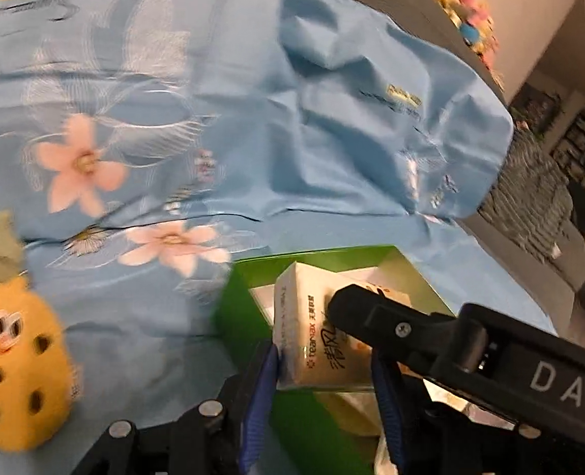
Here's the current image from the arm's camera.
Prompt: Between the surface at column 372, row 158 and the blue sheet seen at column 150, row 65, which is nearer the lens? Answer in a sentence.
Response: Comparing the blue sheet seen at column 150, row 65 and the surface at column 372, row 158, the smaller distance from the camera belongs to the blue sheet seen at column 150, row 65.

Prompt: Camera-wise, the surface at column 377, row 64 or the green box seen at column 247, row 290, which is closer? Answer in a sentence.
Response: Between the surface at column 377, row 64 and the green box seen at column 247, row 290, the one that comes first in depth is the green box seen at column 247, row 290.

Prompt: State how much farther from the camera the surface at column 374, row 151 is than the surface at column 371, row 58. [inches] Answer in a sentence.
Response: Depth-wise, the surface at column 374, row 151 exceeds the surface at column 371, row 58 by 3.7 inches.

